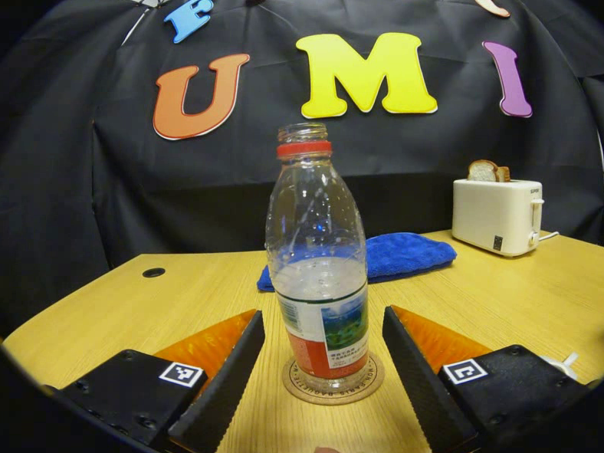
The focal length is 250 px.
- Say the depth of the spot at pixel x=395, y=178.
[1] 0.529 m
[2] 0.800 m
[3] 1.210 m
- [1] 0.529 m
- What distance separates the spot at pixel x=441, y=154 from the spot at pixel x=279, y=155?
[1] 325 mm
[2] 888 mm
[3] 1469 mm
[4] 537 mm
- [4] 537 mm
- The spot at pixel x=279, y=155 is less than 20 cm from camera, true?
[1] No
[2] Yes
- [2] Yes
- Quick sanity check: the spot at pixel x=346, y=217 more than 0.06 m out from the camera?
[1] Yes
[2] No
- [1] Yes
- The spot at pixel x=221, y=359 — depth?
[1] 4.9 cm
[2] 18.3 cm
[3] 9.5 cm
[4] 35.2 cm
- [3] 9.5 cm
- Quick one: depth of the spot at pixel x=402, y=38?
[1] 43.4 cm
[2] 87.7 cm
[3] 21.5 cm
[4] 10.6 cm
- [1] 43.4 cm
